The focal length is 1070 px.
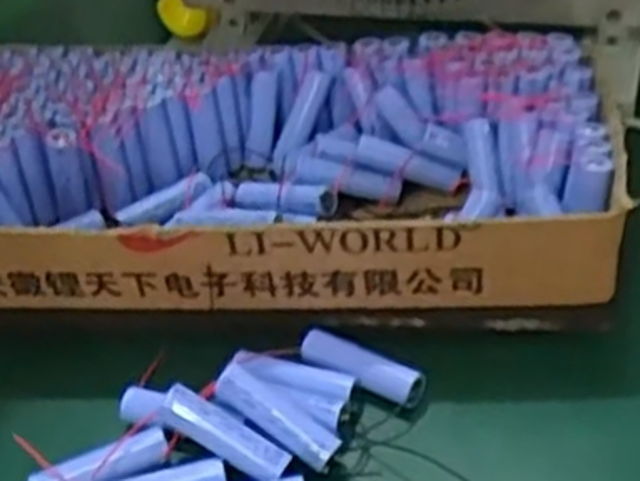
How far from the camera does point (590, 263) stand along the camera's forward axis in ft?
1.706

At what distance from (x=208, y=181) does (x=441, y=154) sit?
14.5 centimetres

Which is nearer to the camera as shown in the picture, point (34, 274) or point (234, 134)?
point (34, 274)

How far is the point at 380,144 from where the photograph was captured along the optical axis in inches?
25.22

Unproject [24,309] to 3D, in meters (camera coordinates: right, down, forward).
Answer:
(-0.161, 0.038, 0.581)

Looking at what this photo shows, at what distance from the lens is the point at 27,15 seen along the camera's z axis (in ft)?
5.280

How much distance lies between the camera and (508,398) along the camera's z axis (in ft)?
1.722

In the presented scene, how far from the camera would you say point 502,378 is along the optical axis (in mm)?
535

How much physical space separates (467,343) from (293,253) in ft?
0.339

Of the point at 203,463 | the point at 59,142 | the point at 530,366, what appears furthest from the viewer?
the point at 59,142

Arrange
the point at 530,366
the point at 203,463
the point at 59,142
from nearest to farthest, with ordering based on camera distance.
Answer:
the point at 203,463 < the point at 530,366 < the point at 59,142

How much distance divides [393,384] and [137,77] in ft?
0.899

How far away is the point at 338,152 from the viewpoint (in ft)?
2.122

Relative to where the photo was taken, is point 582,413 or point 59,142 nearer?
point 582,413

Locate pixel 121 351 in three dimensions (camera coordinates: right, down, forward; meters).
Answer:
(-0.106, 0.059, 0.569)

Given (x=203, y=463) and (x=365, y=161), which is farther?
(x=365, y=161)

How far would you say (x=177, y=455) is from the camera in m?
0.512

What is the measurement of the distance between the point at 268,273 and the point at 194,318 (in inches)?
2.13

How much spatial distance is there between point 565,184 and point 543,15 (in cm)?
22.2

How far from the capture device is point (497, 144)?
61.1 cm

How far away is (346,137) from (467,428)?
9.02 inches

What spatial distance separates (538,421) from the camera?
0.511 meters

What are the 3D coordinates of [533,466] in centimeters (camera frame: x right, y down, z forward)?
(9.8, 10.4, 49.1)
